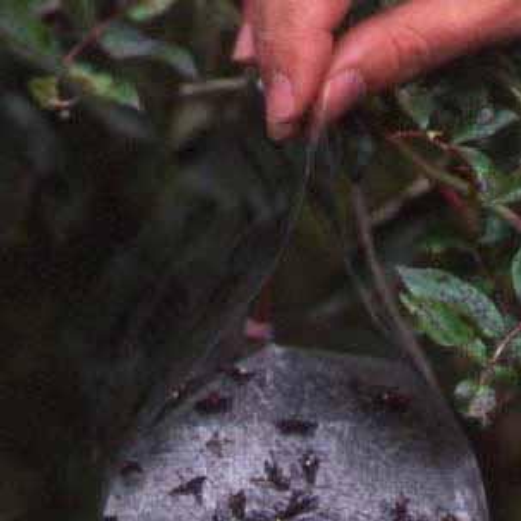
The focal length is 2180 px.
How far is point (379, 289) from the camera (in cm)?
69.6
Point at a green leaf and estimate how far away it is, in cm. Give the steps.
Position in the image: (453, 298)
Opposite edges: (398, 270), (504, 324)
Apparent size = √((504 - 398)² + (324 - 270)²) = 119 px
True size ≈ 3.6 cm
Depth = focal length · true size / apparent size = 2180 · 3.6 / 119 = 65.9 cm
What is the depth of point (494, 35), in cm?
69.0
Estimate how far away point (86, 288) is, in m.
0.87
